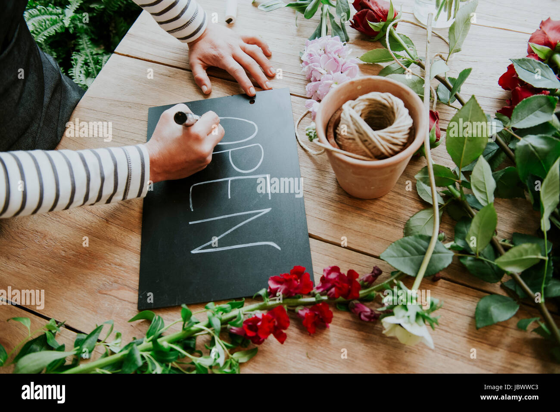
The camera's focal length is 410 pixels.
Query: Nearer to camera: the black chalkboard sign, or the flower stem at <224, 319>?
Result: flower stem
Query: How far away does the terracotta pot sit from the point where this was shot (m)? Digits only.
Result: 0.54
Query: Along the viewing direction, how far away is the point at <452, 293> (m)? Digits only.
Result: 0.58
Query: The point at <292, 282> and the point at <197, 40>: how much farther off is the second one (m)? Digits only.
Result: 0.25
